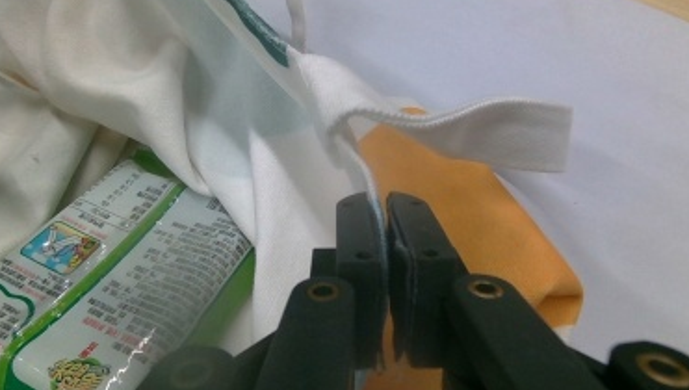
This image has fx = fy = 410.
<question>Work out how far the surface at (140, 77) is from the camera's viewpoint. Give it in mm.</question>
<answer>185 millimeters.</answer>
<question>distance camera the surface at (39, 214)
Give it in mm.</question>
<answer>196 millimeters.</answer>
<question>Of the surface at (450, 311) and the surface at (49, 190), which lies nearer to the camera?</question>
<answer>The surface at (450, 311).</answer>
